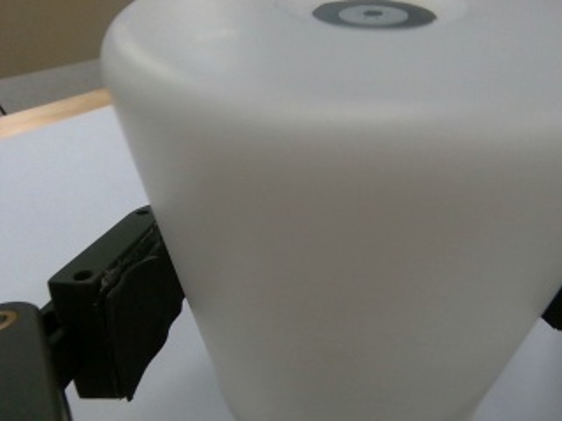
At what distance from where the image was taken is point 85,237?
0.773ft

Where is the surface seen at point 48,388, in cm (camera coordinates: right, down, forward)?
(-3.1, 2.4, 5.3)

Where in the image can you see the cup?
[381,218]

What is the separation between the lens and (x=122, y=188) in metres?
0.273

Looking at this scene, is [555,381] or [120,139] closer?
[555,381]

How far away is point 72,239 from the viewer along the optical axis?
0.235 metres

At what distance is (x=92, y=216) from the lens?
0.250 metres

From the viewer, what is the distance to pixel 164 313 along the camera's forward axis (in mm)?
86

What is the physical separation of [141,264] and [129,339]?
0.015 meters

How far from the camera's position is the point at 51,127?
0.345 metres

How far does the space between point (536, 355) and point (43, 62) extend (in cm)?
164.8

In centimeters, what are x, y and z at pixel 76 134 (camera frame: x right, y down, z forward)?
(-17.0, -6.4, 33.3)

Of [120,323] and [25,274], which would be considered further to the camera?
[25,274]

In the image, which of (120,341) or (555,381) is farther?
(555,381)

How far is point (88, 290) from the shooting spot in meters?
0.068

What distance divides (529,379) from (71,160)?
12.72 inches

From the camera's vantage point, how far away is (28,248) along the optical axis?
0.230 meters

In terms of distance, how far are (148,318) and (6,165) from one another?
0.283m
